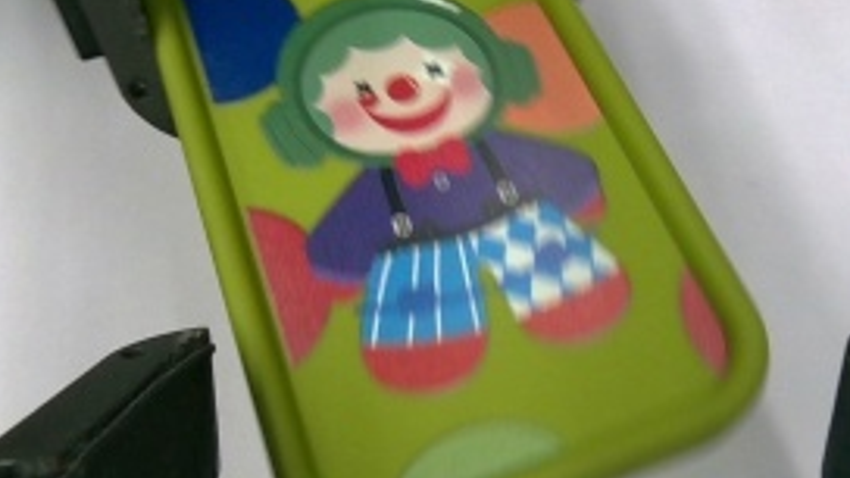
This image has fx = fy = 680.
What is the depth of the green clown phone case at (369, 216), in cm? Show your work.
Actual size ≈ 7.6 cm
Edges: (217, 261), (649, 135)
Apparent size = √((649 − 217)² + (261 − 135)²) = 450 px
Depth = focal length × actual size / apparent size = 680 × 7.6 / 450 = 11.5 cm
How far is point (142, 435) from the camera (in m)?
0.068
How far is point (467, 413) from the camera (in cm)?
10.2
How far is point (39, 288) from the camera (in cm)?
20.5
